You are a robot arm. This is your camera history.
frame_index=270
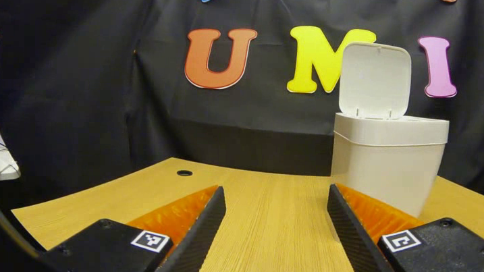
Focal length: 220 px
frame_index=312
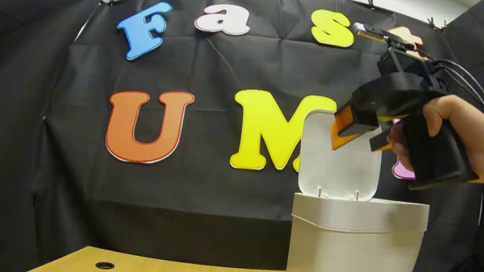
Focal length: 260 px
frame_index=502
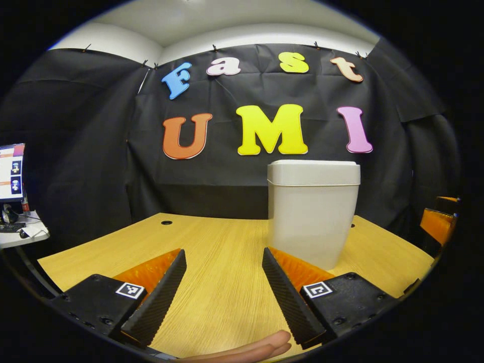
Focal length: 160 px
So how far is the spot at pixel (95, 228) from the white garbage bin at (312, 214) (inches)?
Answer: 39.2
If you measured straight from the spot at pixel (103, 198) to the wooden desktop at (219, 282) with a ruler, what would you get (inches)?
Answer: 32.6
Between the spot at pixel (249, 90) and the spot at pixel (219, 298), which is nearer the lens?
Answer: spot at pixel (219, 298)
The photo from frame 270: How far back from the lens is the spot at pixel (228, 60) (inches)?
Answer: 31.8
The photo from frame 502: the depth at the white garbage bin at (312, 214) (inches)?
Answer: 11.1
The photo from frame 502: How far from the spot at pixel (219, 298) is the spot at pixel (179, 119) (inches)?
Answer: 38.1
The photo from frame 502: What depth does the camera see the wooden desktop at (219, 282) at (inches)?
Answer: 10.5
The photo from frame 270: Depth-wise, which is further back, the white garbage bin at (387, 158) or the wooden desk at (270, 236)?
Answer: wooden desk
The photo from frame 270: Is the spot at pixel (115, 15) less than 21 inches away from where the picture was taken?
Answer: nope
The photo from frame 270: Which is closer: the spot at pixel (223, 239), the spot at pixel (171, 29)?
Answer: spot at pixel (223, 239)
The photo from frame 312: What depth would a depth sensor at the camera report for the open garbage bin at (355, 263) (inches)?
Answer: 10.7
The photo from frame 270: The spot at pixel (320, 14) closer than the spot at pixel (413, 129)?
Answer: nope
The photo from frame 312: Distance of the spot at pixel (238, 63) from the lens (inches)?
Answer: 36.6
